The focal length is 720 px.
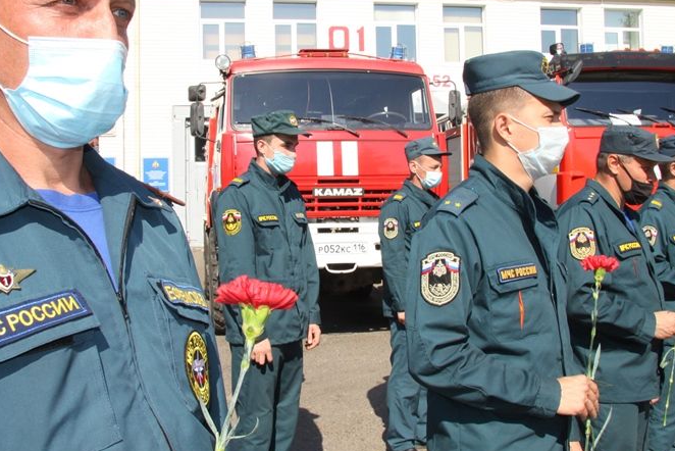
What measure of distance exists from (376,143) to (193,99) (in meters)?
2.31

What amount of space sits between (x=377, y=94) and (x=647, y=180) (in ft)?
15.6

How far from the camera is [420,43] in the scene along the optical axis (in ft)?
68.7

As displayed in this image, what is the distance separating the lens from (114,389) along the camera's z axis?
119cm

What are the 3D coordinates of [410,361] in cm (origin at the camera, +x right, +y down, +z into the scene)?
(23, 44, 235)

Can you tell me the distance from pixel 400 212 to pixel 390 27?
53.2 feet

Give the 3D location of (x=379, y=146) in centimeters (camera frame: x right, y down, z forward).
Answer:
(48, -91, 823)

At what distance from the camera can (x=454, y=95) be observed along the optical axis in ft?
28.8

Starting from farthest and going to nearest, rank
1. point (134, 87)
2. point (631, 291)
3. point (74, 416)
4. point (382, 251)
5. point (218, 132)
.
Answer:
point (134, 87) > point (218, 132) > point (382, 251) > point (631, 291) > point (74, 416)

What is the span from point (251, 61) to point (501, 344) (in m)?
6.74

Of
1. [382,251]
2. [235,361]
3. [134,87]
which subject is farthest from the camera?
[134,87]

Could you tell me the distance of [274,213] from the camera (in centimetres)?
456

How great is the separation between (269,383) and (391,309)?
164 centimetres

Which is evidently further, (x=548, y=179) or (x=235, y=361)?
(x=548, y=179)

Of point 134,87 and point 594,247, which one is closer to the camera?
point 594,247

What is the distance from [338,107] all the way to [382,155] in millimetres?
809

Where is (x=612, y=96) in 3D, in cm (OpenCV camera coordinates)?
(337, -159, 884)

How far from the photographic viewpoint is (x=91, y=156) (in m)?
1.52

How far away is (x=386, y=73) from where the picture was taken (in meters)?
8.69

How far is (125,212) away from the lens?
4.53ft

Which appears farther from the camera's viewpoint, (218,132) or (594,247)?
(218,132)

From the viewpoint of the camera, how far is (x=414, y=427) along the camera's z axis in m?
5.29

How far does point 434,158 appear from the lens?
6217 mm
